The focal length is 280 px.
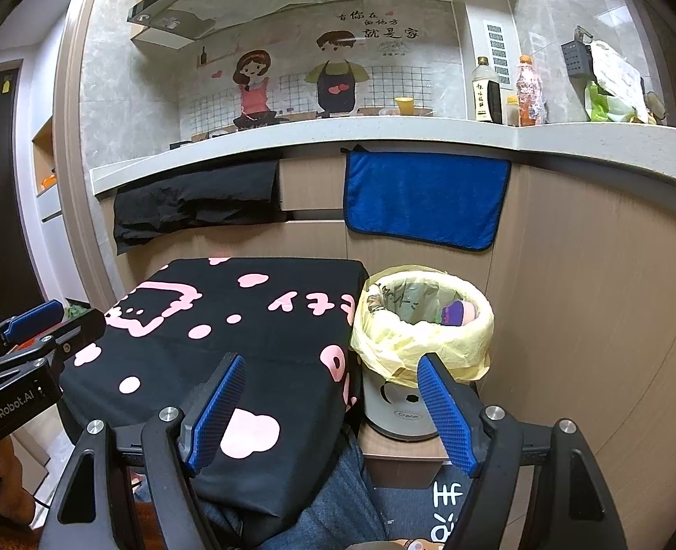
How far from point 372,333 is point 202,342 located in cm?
28.6

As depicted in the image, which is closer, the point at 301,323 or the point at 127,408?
the point at 127,408

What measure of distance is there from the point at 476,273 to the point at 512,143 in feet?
1.09

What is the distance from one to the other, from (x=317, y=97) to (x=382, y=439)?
1.24 metres

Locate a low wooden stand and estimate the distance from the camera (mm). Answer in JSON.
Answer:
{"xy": [405, 460], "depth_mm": 486}

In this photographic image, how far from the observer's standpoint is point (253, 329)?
45.3cm

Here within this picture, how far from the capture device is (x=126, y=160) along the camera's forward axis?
865mm

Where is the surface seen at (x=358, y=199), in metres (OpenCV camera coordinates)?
(0.046, -0.171, 0.619)

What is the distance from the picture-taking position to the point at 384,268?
0.68m

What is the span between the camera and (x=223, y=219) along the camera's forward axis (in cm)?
66.2

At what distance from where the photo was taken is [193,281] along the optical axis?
638 millimetres

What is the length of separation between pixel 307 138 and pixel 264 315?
38.7 cm

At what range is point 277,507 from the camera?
0.643ft

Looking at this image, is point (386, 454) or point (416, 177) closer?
point (386, 454)

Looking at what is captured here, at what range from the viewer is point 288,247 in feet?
2.33

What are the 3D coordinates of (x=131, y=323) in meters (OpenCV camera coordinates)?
(-0.452, 0.103, 0.482)

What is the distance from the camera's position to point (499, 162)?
0.52 m
